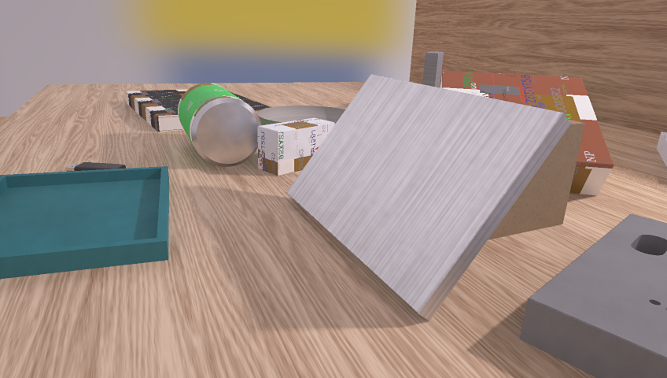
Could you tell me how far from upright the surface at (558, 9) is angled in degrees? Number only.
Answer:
0
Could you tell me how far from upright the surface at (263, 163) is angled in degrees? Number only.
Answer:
0
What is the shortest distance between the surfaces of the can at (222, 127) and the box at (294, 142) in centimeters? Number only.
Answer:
0.8
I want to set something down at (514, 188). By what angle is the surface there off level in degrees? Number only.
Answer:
89
